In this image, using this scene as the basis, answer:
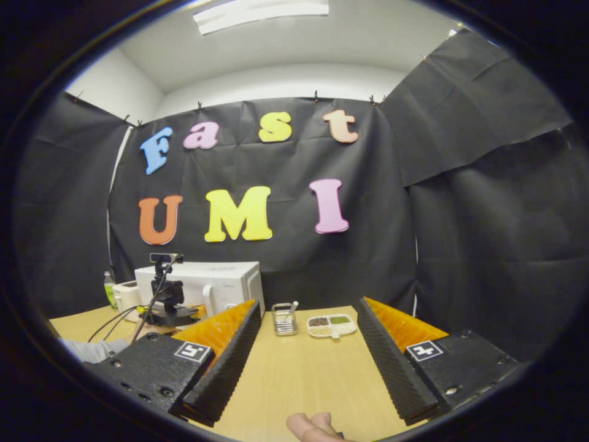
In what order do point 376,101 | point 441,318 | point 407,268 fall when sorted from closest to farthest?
point 441,318, point 407,268, point 376,101

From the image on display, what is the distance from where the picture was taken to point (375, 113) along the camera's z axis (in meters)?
1.064

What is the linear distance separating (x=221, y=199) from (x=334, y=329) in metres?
0.843

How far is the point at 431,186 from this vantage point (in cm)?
76.2

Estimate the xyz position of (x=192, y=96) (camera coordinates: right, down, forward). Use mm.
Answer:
(-1098, -1505, 1449)

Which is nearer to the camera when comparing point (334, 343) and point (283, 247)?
point (334, 343)

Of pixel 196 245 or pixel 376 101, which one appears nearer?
pixel 196 245

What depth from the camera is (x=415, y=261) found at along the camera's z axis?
906 mm

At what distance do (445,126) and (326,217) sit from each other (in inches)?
30.48

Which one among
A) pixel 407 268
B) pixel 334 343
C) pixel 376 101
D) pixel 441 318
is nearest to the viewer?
pixel 334 343

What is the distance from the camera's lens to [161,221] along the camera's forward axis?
903 millimetres

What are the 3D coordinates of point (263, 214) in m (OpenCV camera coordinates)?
(-0.154, -0.036, 0.967)

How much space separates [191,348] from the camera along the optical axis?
2.55 inches

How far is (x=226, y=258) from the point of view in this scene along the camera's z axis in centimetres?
92.3

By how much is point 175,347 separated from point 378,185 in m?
1.100

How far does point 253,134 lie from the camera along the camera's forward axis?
1.017m

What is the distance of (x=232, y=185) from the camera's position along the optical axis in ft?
3.208

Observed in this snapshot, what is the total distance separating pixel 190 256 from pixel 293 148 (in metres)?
0.857

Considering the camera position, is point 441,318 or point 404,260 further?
point 404,260

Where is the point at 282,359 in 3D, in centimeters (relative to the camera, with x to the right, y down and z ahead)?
(-3.5, 40.3, 38.5)

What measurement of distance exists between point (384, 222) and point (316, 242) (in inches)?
15.02

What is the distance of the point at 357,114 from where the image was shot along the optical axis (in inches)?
42.13

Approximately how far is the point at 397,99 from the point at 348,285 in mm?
1271
